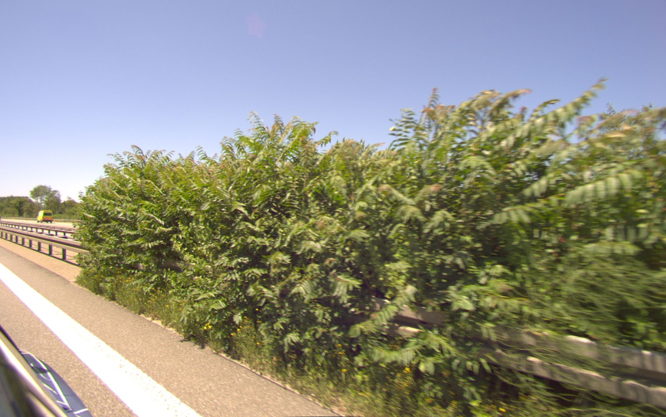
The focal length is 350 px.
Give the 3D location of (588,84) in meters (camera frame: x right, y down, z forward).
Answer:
(1.58, -0.72, 2.09)

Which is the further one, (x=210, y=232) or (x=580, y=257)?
(x=210, y=232)

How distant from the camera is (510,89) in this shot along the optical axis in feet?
8.52

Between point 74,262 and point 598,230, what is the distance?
1296 cm

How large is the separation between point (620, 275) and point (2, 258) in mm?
15631

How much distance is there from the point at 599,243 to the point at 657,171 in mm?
422

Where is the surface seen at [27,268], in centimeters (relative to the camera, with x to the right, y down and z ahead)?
(-794, 158, 916)

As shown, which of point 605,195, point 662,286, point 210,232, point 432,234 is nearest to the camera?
point 662,286

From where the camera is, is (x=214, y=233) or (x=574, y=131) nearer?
(x=574, y=131)

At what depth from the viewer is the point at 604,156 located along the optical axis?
197cm

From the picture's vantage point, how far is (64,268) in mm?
9116

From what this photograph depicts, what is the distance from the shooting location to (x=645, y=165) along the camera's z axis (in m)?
1.96

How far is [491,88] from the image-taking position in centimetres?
267

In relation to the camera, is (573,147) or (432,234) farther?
(432,234)

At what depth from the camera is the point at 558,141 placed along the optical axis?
1.97m

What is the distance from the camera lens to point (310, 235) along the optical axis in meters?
3.56

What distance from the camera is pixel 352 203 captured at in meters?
3.74

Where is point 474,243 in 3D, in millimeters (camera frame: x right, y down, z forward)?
(1019, 243, 2409)

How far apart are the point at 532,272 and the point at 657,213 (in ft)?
2.29

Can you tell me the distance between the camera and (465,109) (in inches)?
115

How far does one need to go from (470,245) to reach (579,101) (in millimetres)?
1128

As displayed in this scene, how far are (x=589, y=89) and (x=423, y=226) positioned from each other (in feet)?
4.48

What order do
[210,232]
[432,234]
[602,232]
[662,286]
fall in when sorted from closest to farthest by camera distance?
[662,286]
[602,232]
[432,234]
[210,232]
